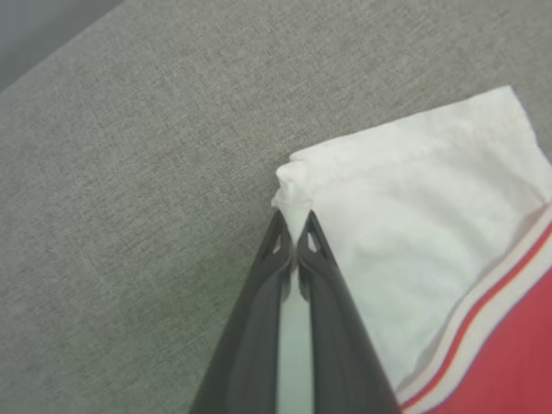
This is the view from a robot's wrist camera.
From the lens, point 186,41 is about 0.123 m away.
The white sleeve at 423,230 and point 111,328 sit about 0.133 m from each other.
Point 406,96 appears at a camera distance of 0.113 m.
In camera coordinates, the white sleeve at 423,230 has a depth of 0.111 m.
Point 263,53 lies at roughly 0.119 m from the camera.
